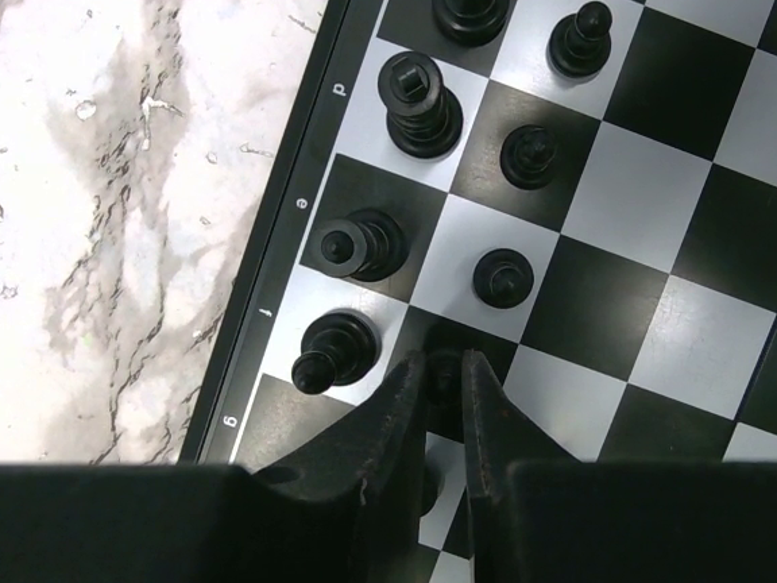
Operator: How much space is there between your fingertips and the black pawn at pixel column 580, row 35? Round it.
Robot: I estimate 0.09 metres.
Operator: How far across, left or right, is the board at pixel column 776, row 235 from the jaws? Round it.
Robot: Close to 0.09 metres to the right.
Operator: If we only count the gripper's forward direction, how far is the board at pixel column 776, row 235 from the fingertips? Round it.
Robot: Still 0.03 metres.
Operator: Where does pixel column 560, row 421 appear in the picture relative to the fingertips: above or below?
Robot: In the picture, pixel column 560, row 421 is below the fingertips.
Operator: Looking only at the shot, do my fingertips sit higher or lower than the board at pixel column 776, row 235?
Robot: In the shot, the fingertips appear lower than the board at pixel column 776, row 235.
